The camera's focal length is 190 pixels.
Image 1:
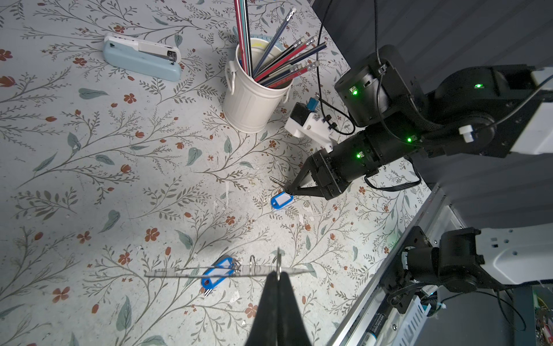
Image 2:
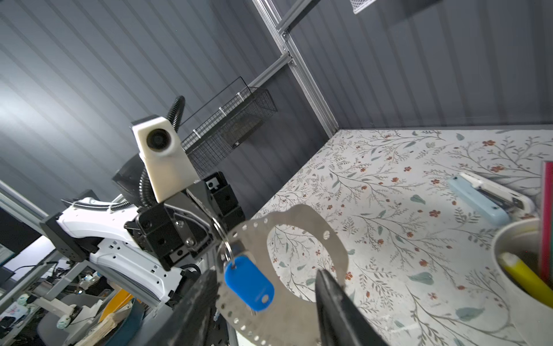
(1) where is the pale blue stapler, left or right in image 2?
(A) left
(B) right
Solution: B
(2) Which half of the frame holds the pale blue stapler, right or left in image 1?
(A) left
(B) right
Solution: A
